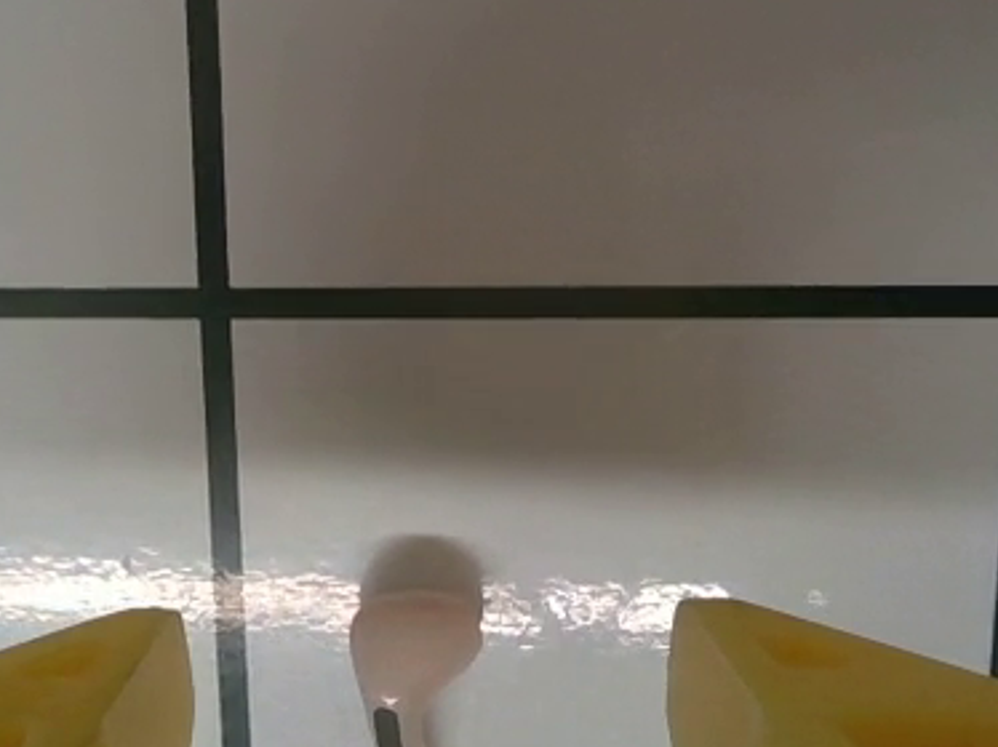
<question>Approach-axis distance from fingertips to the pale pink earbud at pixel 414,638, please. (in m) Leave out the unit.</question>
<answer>0.029</answer>
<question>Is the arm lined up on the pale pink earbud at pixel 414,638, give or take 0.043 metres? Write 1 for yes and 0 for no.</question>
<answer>1</answer>
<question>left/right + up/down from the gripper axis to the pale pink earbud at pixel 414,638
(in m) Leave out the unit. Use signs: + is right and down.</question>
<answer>[-0.001, 0.027]</answer>
